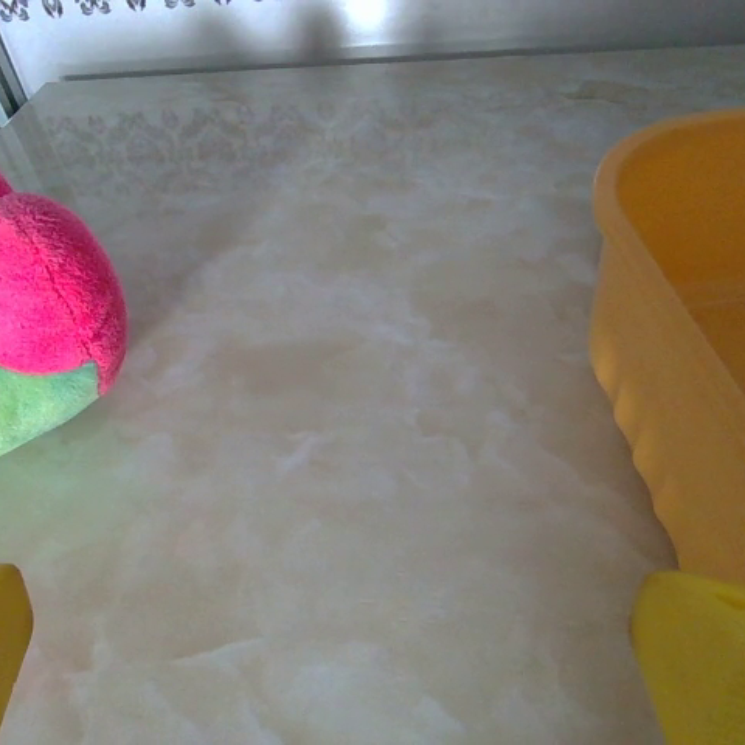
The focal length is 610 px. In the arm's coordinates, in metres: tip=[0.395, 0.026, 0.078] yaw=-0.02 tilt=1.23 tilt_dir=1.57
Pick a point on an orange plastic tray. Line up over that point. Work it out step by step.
Orange plastic tray: pixel (706, 390)
Spot straight below the gripper: (345, 722)
Gap right in the picture ≈ 0.073 m
Gap up in the picture ≈ 0.039 m
Picture right, in the arm's axes = (cos(yaw), sin(yaw)) = (cos(-0.02), sin(-0.02)) = (1.000, -0.020)
Picture up, in the arm's axes = (-sin(yaw), cos(yaw)) = (0.020, 1.000)
Move = gap right × picture right + gap up × picture up = 0.073 × (1.000, -0.020) + 0.039 × (0.020, 1.000) = (0.074, 0.038) m
Goal = tip + move = (0.395, 0.026) + (0.074, 0.038) = (0.469, 0.064) m
Length of the move = √(0.074² + 0.038²) = 0.083 m
Lined up to begin with (within 0.02 m)? 0.083 ≥ 0.02, so no
